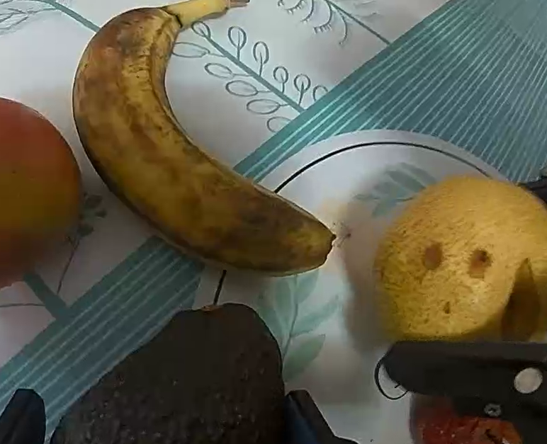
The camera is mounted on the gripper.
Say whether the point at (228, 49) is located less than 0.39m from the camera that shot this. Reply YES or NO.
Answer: YES
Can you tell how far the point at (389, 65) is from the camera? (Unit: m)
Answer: 0.216
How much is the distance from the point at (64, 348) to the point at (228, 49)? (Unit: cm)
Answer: 15.0
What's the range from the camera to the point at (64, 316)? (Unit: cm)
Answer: 13.5
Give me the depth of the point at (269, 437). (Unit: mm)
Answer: 98
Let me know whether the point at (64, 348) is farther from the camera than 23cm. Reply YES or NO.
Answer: NO
